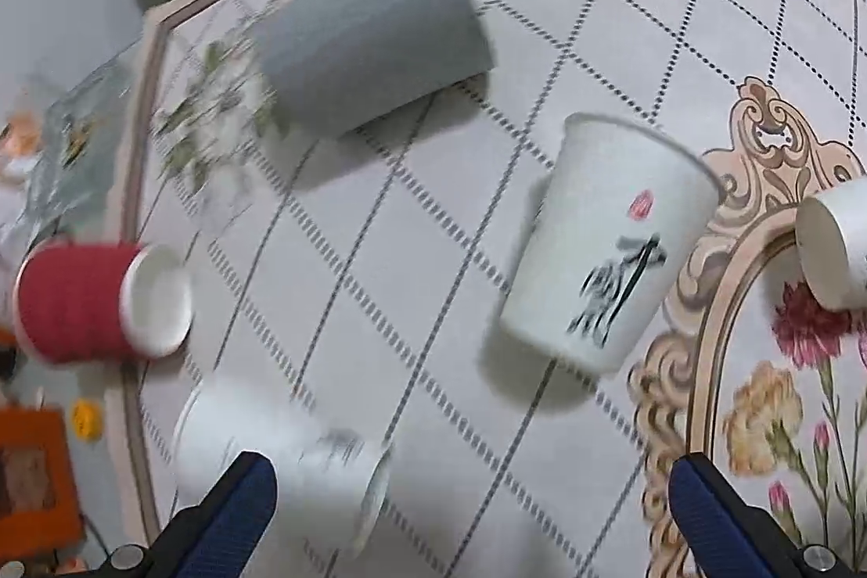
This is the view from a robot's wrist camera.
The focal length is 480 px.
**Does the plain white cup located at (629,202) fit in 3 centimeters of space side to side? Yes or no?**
No

